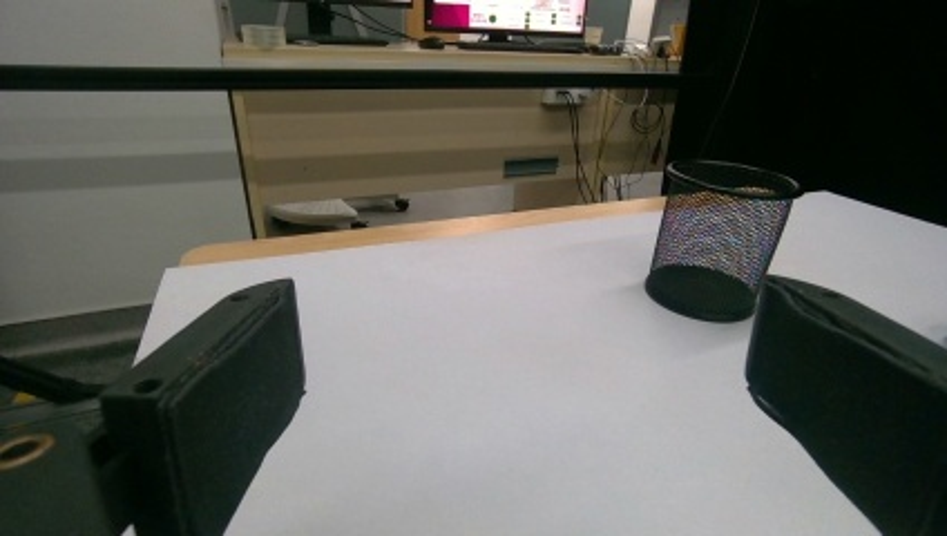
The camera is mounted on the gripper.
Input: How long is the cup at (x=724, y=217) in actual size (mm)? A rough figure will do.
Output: 125 mm
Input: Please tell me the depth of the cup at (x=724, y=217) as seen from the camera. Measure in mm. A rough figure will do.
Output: 321 mm
